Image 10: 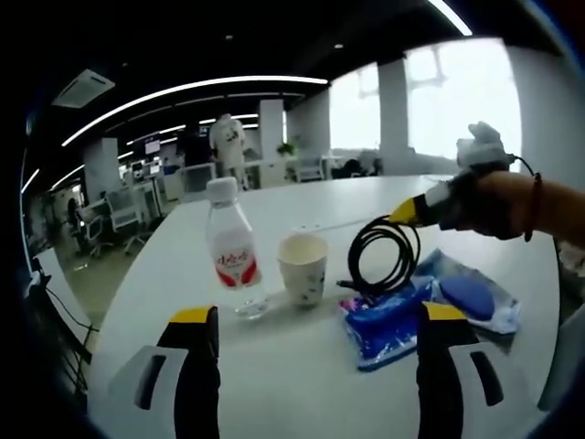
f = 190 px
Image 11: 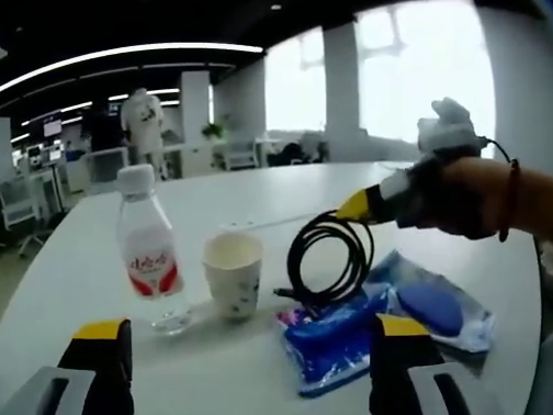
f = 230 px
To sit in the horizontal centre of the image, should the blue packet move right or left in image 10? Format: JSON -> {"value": "left"}
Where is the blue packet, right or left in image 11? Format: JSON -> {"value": "right"}
